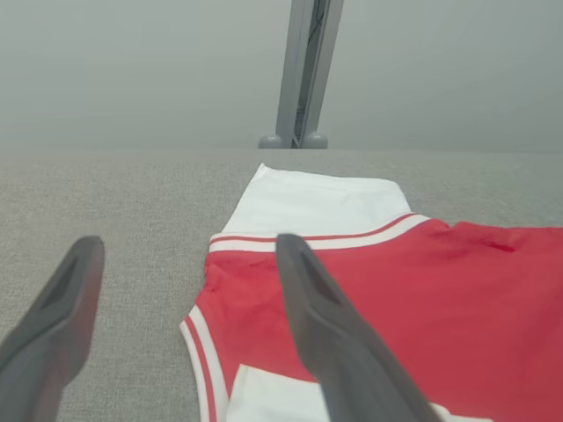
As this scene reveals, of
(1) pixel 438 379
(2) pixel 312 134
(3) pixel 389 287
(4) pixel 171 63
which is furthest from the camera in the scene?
(2) pixel 312 134

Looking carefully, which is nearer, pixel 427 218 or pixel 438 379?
pixel 438 379

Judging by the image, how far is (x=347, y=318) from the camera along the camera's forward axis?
0.08m

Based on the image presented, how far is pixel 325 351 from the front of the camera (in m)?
0.08

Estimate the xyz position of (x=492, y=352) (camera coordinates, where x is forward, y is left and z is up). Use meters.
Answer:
(0.256, -0.114, -0.078)

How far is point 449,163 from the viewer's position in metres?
0.46

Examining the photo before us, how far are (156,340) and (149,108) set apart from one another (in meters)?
0.53

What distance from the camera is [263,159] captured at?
0.42 metres

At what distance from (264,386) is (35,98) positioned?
0.64 m

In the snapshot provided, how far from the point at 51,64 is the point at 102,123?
0.12m

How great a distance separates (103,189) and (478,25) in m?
0.61

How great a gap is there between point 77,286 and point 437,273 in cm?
26.7

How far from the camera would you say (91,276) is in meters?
0.09

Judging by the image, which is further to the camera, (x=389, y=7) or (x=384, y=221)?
(x=389, y=7)

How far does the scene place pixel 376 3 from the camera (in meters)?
0.65

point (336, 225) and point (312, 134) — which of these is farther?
point (312, 134)

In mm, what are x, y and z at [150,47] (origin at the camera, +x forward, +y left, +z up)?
(626, 197, 248)

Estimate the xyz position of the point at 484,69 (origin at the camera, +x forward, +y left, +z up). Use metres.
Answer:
(0.734, -0.311, 0.220)

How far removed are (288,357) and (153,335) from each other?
0.08m

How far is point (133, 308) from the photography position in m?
0.25

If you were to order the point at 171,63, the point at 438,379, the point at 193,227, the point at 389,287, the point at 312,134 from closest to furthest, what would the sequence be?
the point at 438,379 → the point at 389,287 → the point at 193,227 → the point at 171,63 → the point at 312,134

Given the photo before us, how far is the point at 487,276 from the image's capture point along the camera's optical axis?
0.31 meters

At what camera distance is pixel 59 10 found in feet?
1.88
